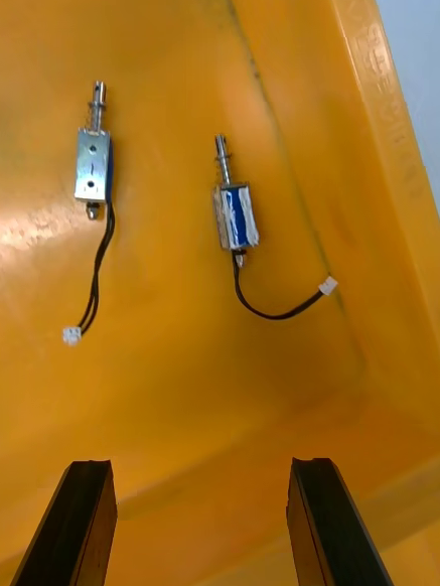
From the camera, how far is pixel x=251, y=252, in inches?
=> 8 in
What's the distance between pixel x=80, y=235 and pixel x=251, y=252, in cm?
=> 8 cm
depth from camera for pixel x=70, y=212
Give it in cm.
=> 18 cm
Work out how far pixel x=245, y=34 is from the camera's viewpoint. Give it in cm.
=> 18 cm
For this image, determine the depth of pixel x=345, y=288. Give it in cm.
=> 21 cm
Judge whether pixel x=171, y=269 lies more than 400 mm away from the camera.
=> no
